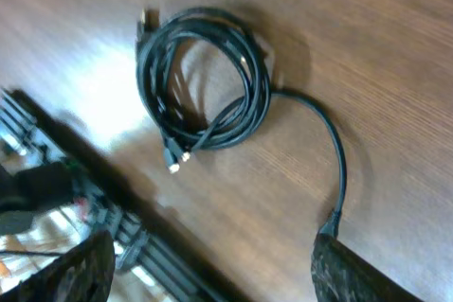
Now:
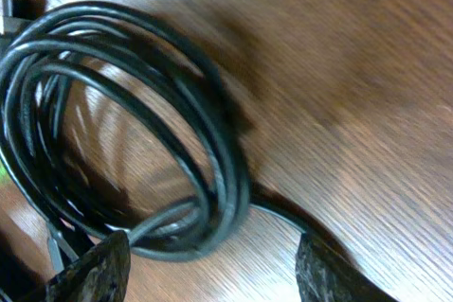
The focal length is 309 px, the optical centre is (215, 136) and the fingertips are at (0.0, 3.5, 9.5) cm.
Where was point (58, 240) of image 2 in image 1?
[170, 144]
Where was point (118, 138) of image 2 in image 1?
[200, 85]
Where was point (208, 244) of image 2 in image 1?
[251, 119]
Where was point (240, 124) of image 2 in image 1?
[262, 54]
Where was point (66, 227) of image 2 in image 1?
[175, 135]
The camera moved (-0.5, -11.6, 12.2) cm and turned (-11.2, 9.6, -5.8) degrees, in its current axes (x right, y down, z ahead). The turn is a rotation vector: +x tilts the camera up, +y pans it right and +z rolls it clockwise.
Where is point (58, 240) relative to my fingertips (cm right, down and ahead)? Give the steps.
Match in image 1: (170, 144)
Lens distortion: small
Corrected for the turn = (170, 144) rotated by (11.2, -9.6, 5.8) degrees = (117, 75)
Disparity in y = 75 − 240 = -165 px
Pixels from centre = 75 − 136 = -61 px
Depth = (focal length × move down − pixels from centre × move ahead) / disparity = (309 × (-11.6) − (-61) × 12.2) / (-165) = (-3584.4 − (-744.2)) / (-165) = -2840.2 / (-165) = 17.2 cm
Right of the camera = (x − centre x) × depth / focal length = (58 − 215) × 17.2 / 309 = -8.7 cm
Down from the camera = (y − centre y) × depth / focal length = (240 − 136) × 17.2 / 309 = 5.8 cm
Offset = (right, down, depth) − fingertips = (-8.7, 5.8, 17.2) − (0.0, 3.5, 9.5) = (-8.7, 2.3, 7.7) cm
Would closing now pinch that exact spot? no
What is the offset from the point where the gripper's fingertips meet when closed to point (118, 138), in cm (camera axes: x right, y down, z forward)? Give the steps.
Match in image 1: (200, 85)
Lens distortion: small
Corrected for the turn = (200, 85) rotated by (11.2, -9.6, 5.8) degrees = (154, 14)
Disparity in y = 14 − 138 = -124 px
Pixels from centre = 14 − 136 = -122 px
Depth = (focal length × move down − pixels from centre × move ahead) / disparity = (309 × (-11.6) − (-122) × 12.2) / (-124) = (-3584.4 − (-1488.4)) / (-124) = -2096 / (-124) = 16.9 cm
Right of the camera = (x − centre x) × depth / focal length = (118 − 215) × 16.9 / 309 = -5.3 cm
Down from the camera = (y − centre y) × depth / focal length = (138 − 136) × 16.9 / 309 = 0.1 cm
Offset = (right, down, depth) − fingertips = (-5.3, 0.1, 16.9) − (0.0, 3.5, 9.5) = (-5.3, -3.4, 7.4) cm
Would closing now pinch that exact spot? no
